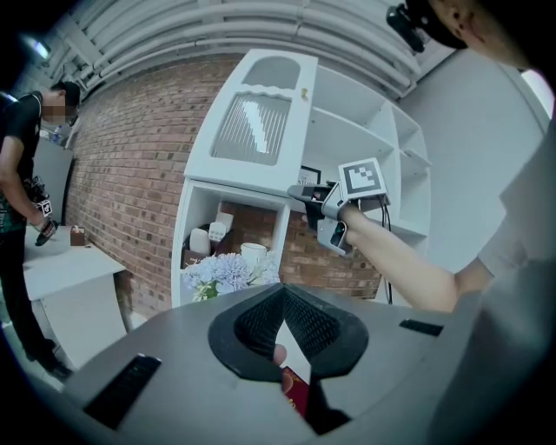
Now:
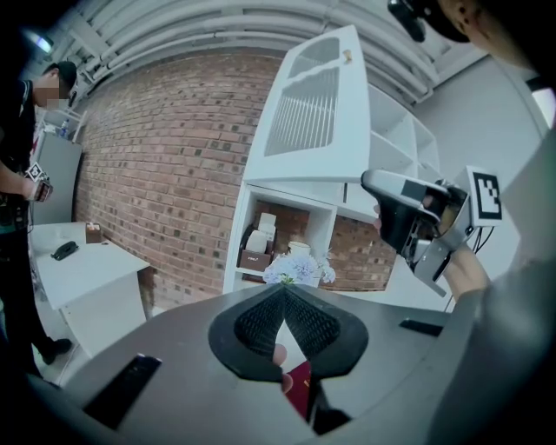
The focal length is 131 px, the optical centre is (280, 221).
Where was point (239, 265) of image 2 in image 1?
[182, 267]
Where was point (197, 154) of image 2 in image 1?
[169, 158]
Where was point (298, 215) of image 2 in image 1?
[267, 216]
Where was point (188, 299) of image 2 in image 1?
[162, 305]
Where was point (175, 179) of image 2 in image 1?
[149, 183]
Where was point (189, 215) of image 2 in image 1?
[160, 219]
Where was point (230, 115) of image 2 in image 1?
[202, 118]
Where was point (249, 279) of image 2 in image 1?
hidden
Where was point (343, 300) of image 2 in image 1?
on the gripper
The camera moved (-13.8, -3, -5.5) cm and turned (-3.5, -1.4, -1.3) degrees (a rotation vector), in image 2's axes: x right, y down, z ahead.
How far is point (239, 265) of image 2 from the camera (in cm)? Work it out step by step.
In image 1: (182, 267)
Lens distortion: too large to triangulate
Depth ≈ 37.1 cm
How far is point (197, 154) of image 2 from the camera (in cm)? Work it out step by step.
In image 1: (169, 158)
Lens distortion: too large to triangulate
Depth ≈ 60.9 cm
